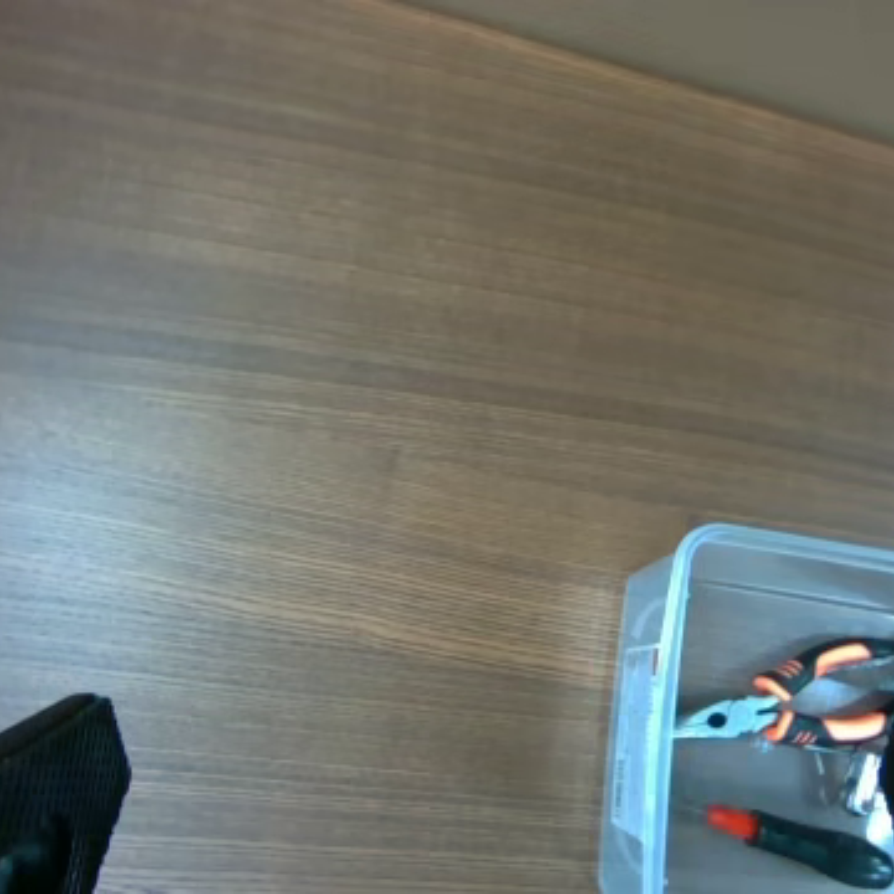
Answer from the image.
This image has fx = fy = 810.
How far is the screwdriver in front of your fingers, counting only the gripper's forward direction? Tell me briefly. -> Still 203 mm.
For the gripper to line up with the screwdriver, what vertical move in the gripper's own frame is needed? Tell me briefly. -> Approximately 286 mm down.
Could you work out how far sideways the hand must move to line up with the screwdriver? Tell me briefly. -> About 158 mm right, I think.
